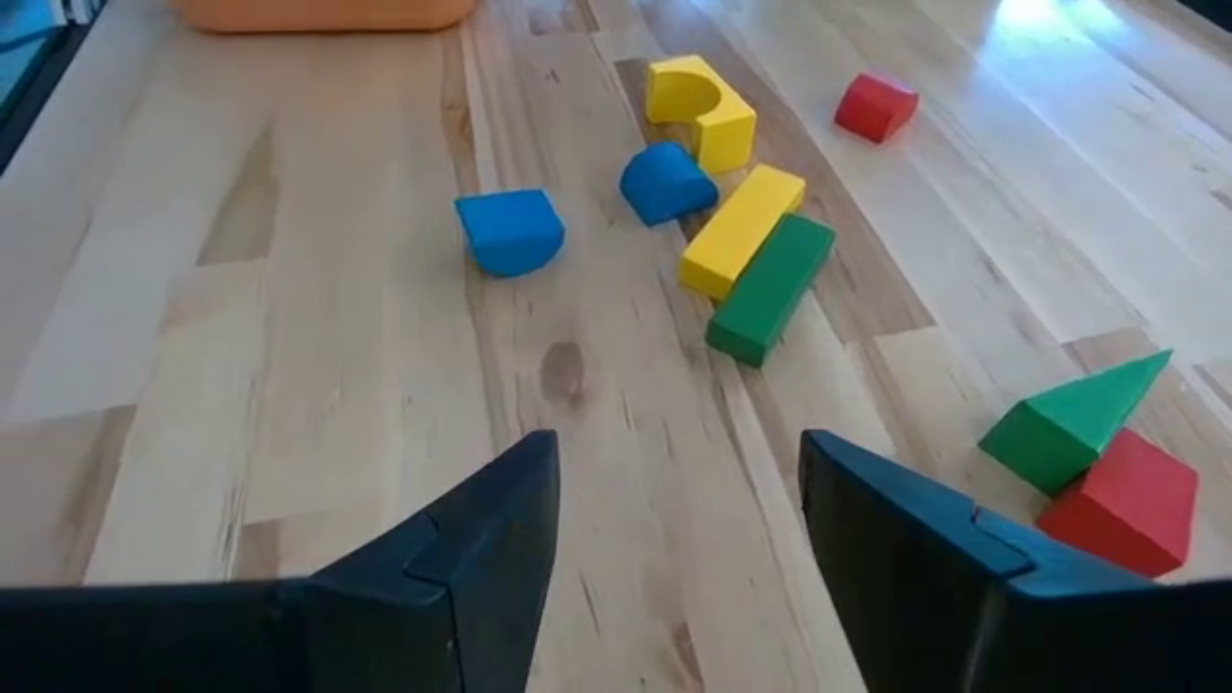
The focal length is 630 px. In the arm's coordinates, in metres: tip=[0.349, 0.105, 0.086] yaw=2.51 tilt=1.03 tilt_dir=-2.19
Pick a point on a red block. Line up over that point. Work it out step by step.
Red block: pixel (1119, 516)
Spot straight below the gripper: (667, 612)
Error right in the picture ~ 0.130 m
Error up in the picture ~ 0.020 m
Picture right, in the arm's axes = (cos(yaw), sin(yaw)) = (cos(2.51), sin(2.51)) = (-0.807, 0.590)
Picture up, in the arm's axes = (-sin(yaw), cos(yaw)) = (-0.590, -0.807)
Move = error right * picture right + error up * picture up = 0.130 * (-0.807, 0.590) + 0.020 * (-0.590, -0.807) = (-0.117, 0.061) m
New position = tip + move = (0.349, 0.105) + (-0.117, 0.061) = (0.232, 0.166) m
Length of the move = sqrt((-0.117)**2 + 0.061**2) = 0.132 m
Lined up to begin with (within 0.02 m)? 0.132 >= 0.02, so no
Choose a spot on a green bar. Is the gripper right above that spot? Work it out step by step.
Green bar: pixel (751, 318)
Spot straight below the gripper: (667, 612)
Error right in the picture ~ 0.035 m
Error up in the picture ~ 0.103 m
Picture right, in the arm's axes = (cos(yaw), sin(yaw)) = (cos(2.51), sin(2.51)) = (-0.807, 0.590)
Picture up, in the arm's axes = (-sin(yaw), cos(yaw)) = (-0.590, -0.807)
Move = error right * picture right + error up * picture up = 0.035 * (-0.807, 0.590) + 0.103 * (-0.590, -0.807) = (-0.089, -0.062) m
New position = tip + move = (0.349, 0.105) + (-0.089, -0.062) = (0.260, 0.043) m
Length of the move = sqrt((-0.089)**2 + (-0.062)**2) = 0.108 m
Lined up (within 0.02 m)? 0.108 >= 0.02, so no
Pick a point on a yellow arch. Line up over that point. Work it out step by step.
Yellow arch: pixel (690, 97)
Spot straight below the gripper: (667, 612)
Error right in the picture ~ 0.020 m
Error up in the picture ~ 0.247 m
Picture right, in the arm's axes = (cos(yaw), sin(yaw)) = (cos(2.51), sin(2.51)) = (-0.807, 0.590)
Picture up, in the arm's axes = (-sin(yaw), cos(yaw)) = (-0.590, -0.807)
Move = error right * picture right + error up * picture up = 0.020 * (-0.807, 0.590) + 0.247 * (-0.590, -0.807) = (-0.162, -0.188) m
New position = tip + move = (0.349, 0.105) + (-0.162, -0.188) = (0.187, -0.083) m
Length of the move = sqrt((-0.162)**2 + (-0.188)**2) = 0.248 m
Lined up to begin with (within 0.02 m)? 0.248 >= 0.02, so no
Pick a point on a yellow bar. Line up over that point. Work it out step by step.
Yellow bar: pixel (767, 195)
Spot straight below the gripper: (667, 612)
Error right in the picture ~ 0.050 m
Error up in the picture ~ 0.173 m
Picture right, in the arm's axes = (cos(yaw), sin(yaw)) = (cos(2.51), sin(2.51)) = (-0.807, 0.590)
Picture up, in the arm's axes = (-sin(yaw), cos(yaw)) = (-0.590, -0.807)
Move = error right * picture right + error up * picture up = 0.050 * (-0.807, 0.590) + 0.173 * (-0.590, -0.807) = (-0.142, -0.110) m
New position = tip + move = (0.349, 0.105) + (-0.142, -0.110) = (0.207, -0.005) m
Length of the move = sqrt((-0.142)**2 + (-0.110)**2) = 0.180 m
Lined up to begin with (within 0.02 m)? 0.180 >= 0.02, so no
